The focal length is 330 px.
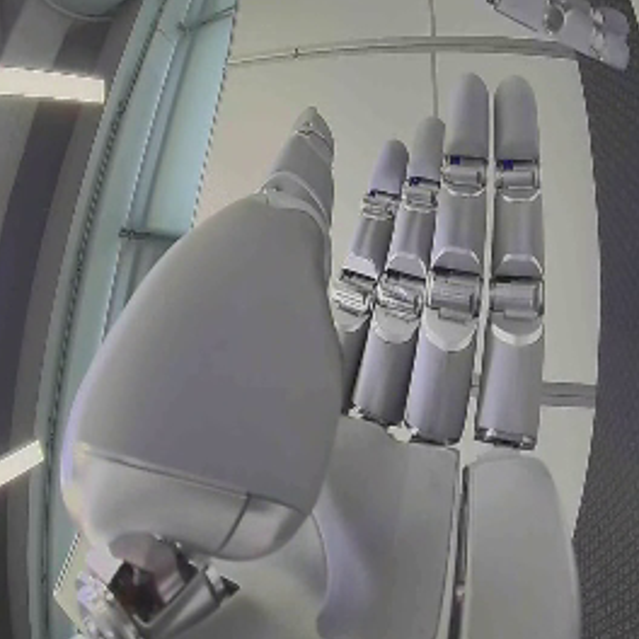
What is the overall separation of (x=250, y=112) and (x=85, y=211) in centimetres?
108.8

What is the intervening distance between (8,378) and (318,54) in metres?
2.088

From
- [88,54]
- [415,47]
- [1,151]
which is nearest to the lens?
[415,47]

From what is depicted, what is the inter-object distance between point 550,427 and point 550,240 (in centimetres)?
38.4

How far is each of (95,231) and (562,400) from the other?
2.157m

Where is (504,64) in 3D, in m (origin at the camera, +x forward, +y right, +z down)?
(0.763, 0.574, -0.567)

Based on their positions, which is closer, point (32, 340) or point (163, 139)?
point (32, 340)

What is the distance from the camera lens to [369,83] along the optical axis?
916mm

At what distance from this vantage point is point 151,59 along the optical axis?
1596mm

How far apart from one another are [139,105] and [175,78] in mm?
305

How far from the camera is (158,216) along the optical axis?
178.0cm

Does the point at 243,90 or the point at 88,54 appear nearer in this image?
the point at 243,90

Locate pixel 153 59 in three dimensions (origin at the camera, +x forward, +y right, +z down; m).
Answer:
(1.613, -1.055, -1.286)

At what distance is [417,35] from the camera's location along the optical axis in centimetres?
84.8

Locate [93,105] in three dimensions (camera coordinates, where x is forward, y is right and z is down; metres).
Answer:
(1.376, -1.274, -0.906)

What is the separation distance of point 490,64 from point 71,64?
2.115 m

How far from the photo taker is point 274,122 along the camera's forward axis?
1038 mm

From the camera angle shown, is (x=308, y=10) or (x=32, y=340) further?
(x=32, y=340)

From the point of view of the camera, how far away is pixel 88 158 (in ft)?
4.456

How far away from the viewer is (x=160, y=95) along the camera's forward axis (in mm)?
1769

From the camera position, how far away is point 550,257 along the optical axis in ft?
2.453

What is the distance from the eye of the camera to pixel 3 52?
0.891m

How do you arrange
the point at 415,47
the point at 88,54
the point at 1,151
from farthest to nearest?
1. the point at 88,54
2. the point at 1,151
3. the point at 415,47
